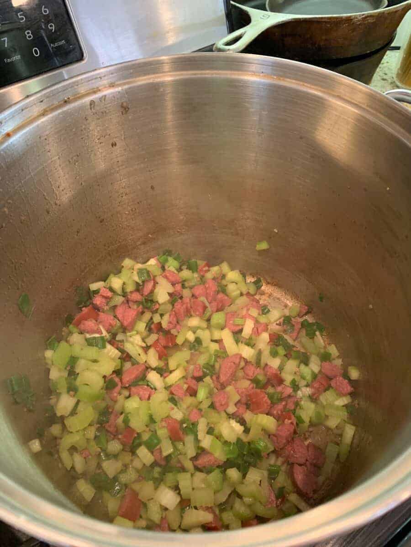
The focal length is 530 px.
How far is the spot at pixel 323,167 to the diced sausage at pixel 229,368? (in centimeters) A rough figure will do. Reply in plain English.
From the spot at pixel 323,167 to the diced sausage at pixel 229,368 it is 17 cm.
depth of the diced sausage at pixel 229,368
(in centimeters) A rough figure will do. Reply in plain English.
Along the camera's viewing axis, the diced sausage at pixel 229,368 is 43 cm out.
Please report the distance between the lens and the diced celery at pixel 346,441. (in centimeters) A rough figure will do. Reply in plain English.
The picture puts the diced celery at pixel 346,441 at a depth of 39 cm.
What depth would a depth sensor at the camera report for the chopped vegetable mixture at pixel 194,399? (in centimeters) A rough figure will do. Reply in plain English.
Looking through the camera, the chopped vegetable mixture at pixel 194,399 is about 42 cm away.
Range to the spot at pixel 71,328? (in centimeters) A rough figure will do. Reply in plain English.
Along the camera's viewing axis, the spot at pixel 71,328 is 44 cm out.
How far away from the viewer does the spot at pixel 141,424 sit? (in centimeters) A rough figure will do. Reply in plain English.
Along the camera's viewing axis, the spot at pixel 141,424 is 40 cm out.
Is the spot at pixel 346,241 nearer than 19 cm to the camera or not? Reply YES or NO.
NO
